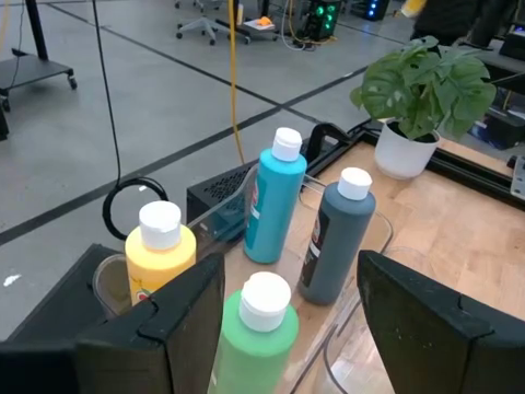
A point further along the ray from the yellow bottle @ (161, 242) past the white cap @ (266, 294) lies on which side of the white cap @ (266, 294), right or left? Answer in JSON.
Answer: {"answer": "right"}
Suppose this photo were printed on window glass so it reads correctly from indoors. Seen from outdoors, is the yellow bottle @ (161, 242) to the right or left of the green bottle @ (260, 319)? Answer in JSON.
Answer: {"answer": "right"}
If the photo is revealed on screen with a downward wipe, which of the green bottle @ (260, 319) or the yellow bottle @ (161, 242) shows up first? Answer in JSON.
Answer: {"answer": "the yellow bottle"}
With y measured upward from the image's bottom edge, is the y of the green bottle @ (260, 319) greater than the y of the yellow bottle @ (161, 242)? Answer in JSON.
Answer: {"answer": "no"}
